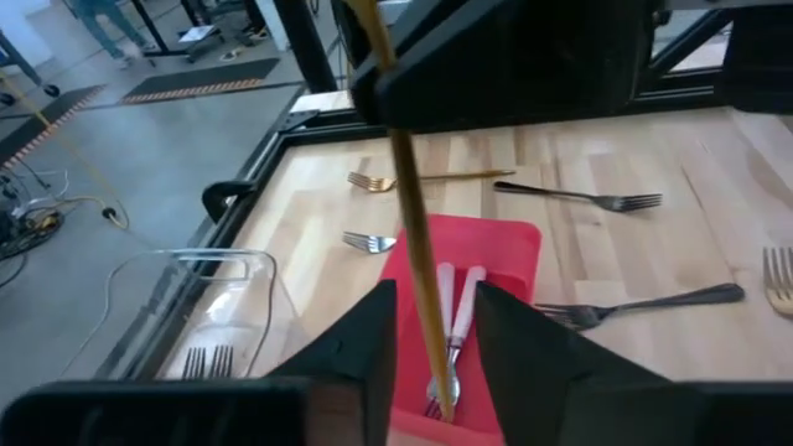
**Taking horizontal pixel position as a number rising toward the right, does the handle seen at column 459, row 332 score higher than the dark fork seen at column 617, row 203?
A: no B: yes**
A

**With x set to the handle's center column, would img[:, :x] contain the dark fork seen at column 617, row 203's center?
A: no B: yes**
A

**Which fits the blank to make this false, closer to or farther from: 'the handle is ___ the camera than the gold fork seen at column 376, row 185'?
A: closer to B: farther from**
B

